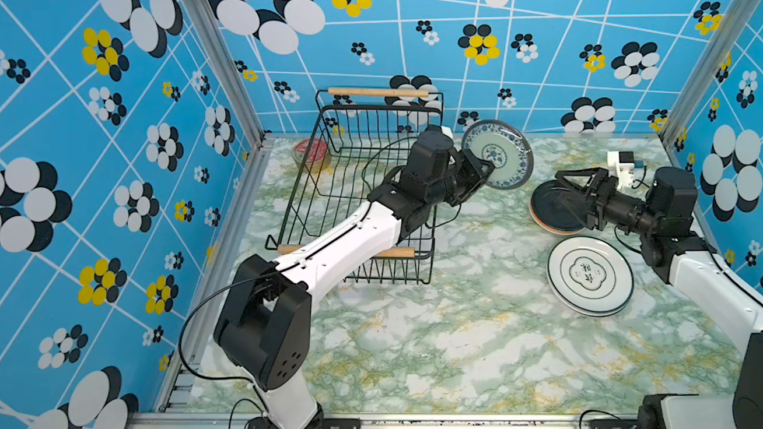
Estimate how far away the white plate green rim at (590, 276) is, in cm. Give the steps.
Real span ≈ 18.4 cm
Edges: (547, 276), (633, 276)
Span in the image = 633 − 547 = 86 px
Focal length ≈ 430 px
Distance = focal length × real span ÷ span in the image = 430 × 18.4 ÷ 86 = 92.0 cm
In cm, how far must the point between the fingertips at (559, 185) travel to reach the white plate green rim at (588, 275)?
24.2
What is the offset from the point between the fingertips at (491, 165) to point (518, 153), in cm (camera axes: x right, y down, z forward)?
5.7, -2.6, 2.7
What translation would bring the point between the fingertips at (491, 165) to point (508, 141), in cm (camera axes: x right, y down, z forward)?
3.8, -4.9, 2.8
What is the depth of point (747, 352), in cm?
45.3
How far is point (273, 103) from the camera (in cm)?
118.6
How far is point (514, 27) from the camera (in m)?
1.02
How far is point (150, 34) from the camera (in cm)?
83.4
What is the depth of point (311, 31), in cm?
101.2
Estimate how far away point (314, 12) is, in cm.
98.0
